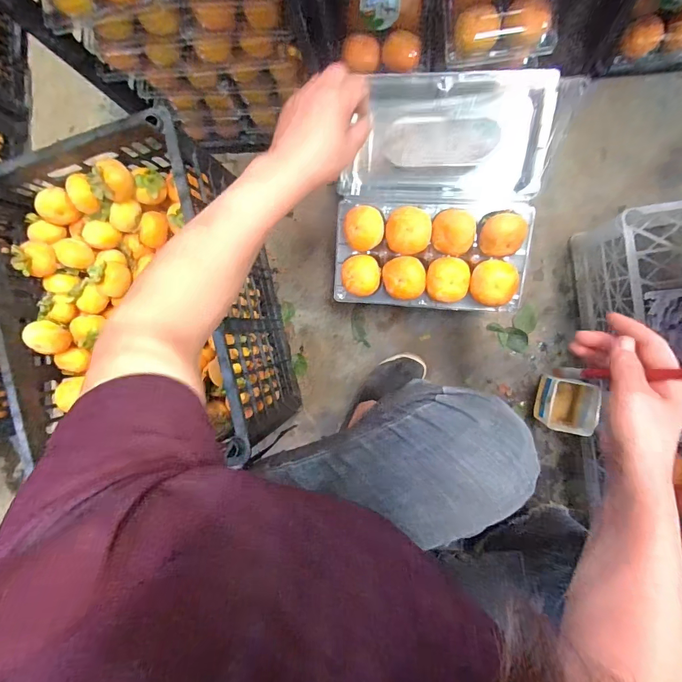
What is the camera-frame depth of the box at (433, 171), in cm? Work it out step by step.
Edge pixels: (449, 71), (449, 310)
Actual size parallel to the image plane ≈ 32.2 cm
Size in pixels = 310 - 71 = 239 px
Focal length ≈ 380 px
Depth = focal length · actual size / size in pixels = 380 · 32.2 / 239 = 51.2 cm
